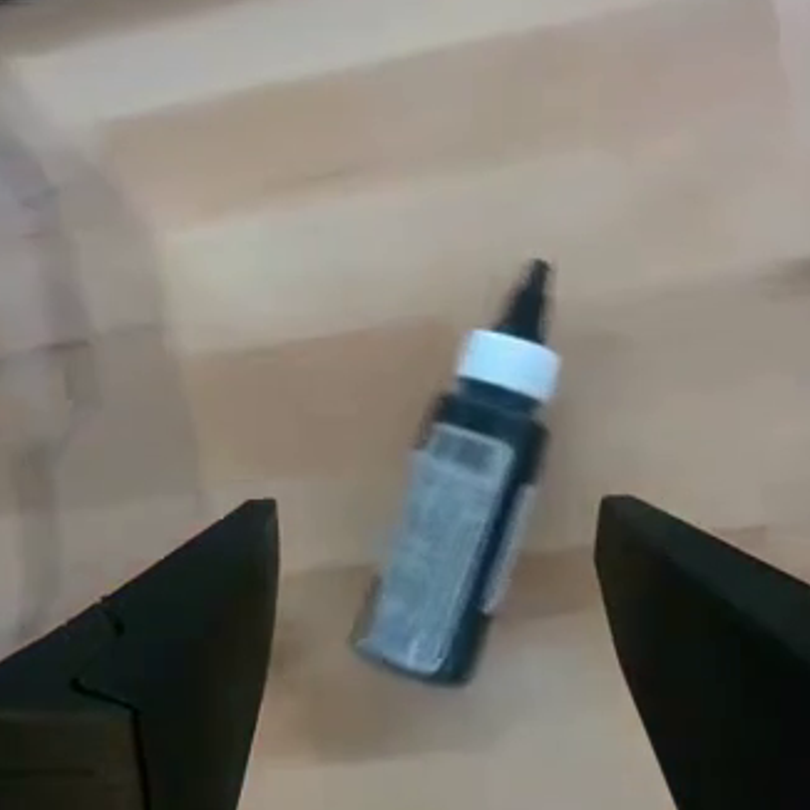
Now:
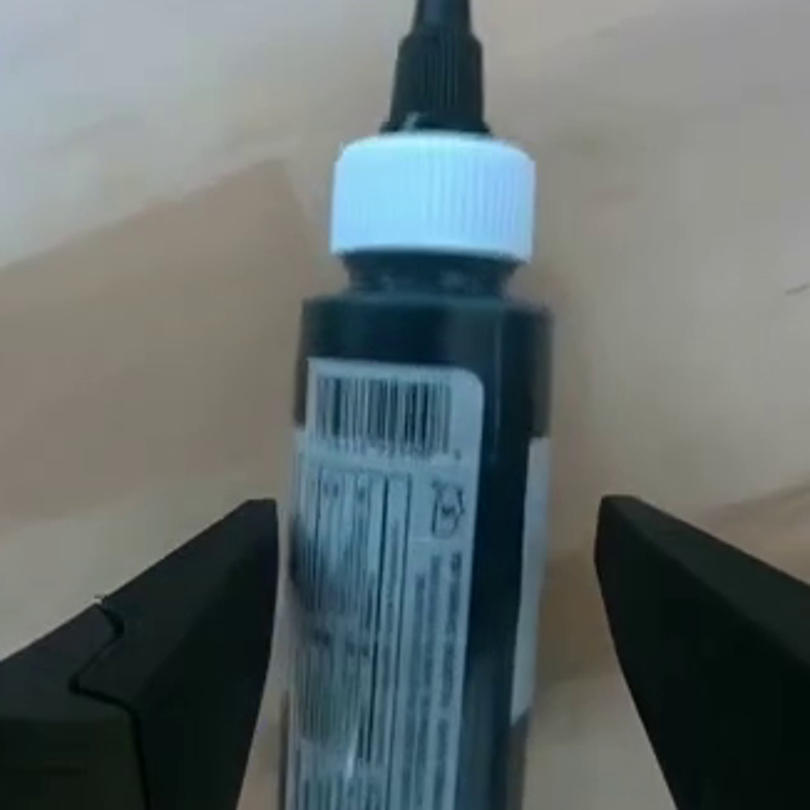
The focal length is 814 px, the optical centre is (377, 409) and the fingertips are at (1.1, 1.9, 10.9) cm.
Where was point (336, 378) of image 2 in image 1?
[447, 432]
